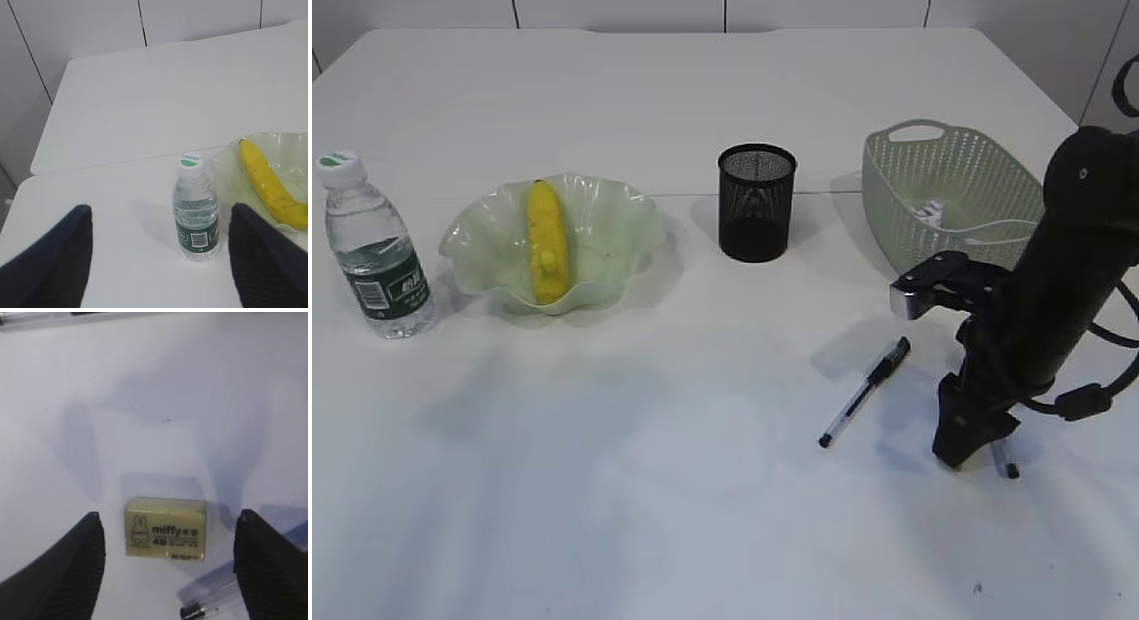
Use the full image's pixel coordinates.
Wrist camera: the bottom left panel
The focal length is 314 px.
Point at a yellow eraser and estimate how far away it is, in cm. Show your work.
Position in the image: (165, 528)
Edges: (125, 526), (207, 531)
Apparent size = √((207 − 125)² + (531 − 526)²) = 82 px
True size ≈ 3.2 cm
Depth = focal length × true size ÷ apparent size = 314 × 3.2 ÷ 82 = 12.3 cm
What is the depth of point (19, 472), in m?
0.141
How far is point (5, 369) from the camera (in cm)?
13.0
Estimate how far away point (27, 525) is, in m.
0.147
